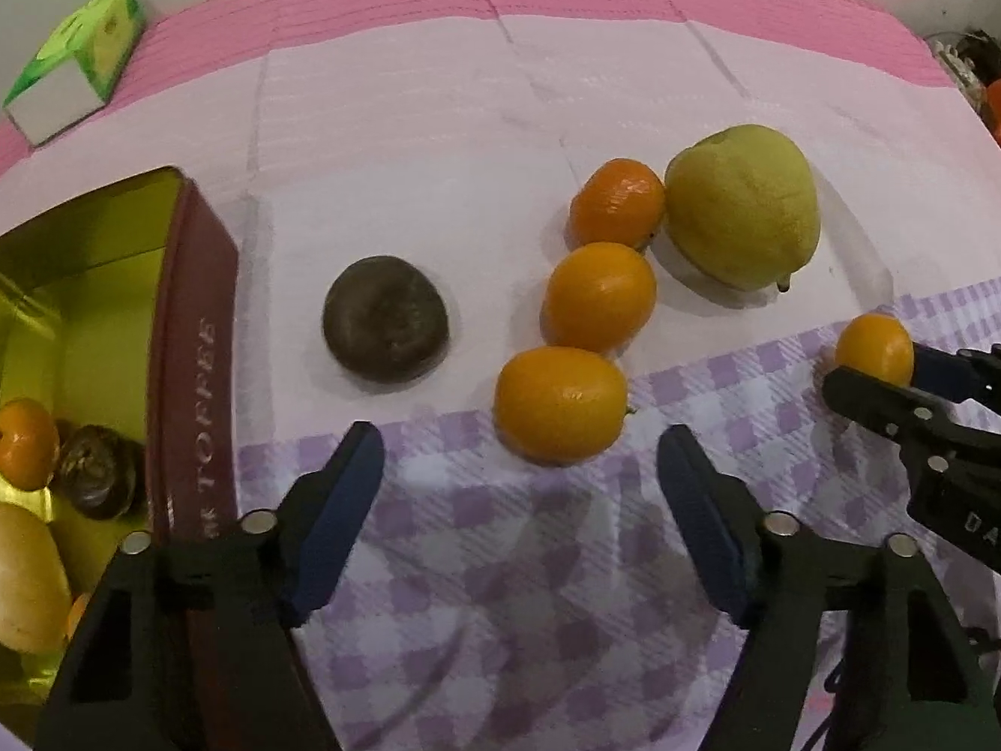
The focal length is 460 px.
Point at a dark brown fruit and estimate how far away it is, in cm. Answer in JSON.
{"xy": [386, 319], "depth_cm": 13.9}
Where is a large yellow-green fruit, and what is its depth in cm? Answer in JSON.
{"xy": [744, 206], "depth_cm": 14.2}
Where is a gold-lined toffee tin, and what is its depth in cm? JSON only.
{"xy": [191, 340], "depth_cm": 12.3}
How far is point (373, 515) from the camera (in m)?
0.134
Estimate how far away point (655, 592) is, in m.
0.129
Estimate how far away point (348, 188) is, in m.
0.189
